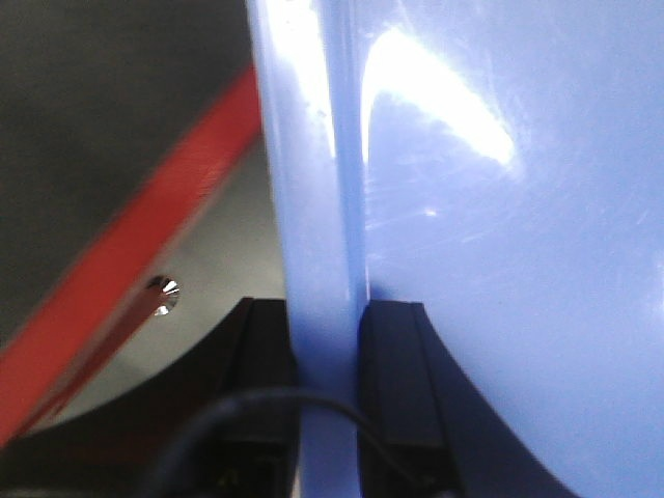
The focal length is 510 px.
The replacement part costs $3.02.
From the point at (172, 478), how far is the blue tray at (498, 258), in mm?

Roughly 106 mm.

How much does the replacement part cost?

The replacement part costs $3.02.

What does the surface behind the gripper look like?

A plain grey surface

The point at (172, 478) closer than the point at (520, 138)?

Yes.

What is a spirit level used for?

A spirit level is used to check whether a surface is perfectly horizontal or vertical.

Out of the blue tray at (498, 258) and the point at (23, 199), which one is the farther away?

The point at (23, 199).

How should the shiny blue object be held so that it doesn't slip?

Grip it firmly by its rim, without squeezing hard enough to bend it.

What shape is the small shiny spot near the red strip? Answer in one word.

Round

